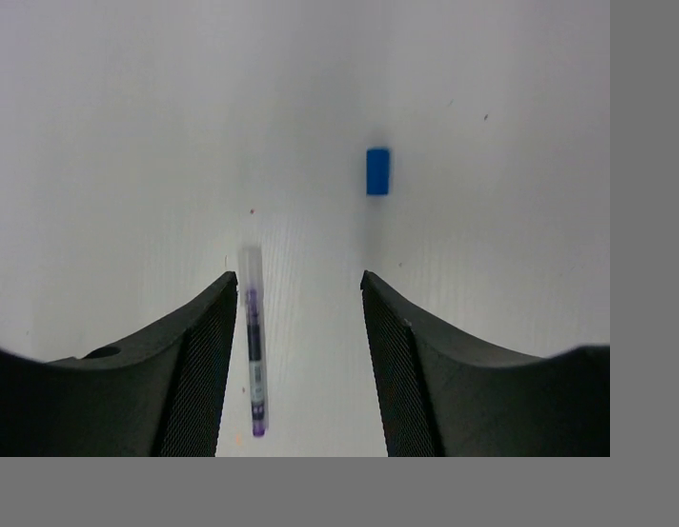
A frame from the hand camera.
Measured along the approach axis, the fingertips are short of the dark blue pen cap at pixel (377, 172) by 0.11 m.
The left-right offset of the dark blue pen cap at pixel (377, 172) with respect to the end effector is 0.05 m to the right.
